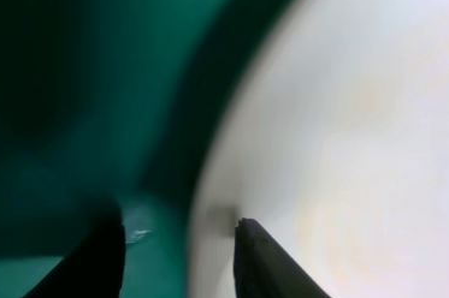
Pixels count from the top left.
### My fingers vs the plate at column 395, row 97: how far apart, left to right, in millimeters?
59 right

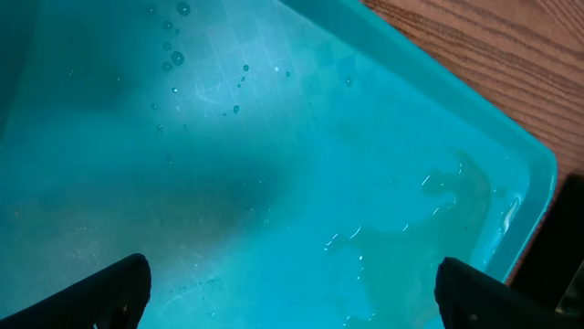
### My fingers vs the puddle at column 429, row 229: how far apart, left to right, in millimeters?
115 right

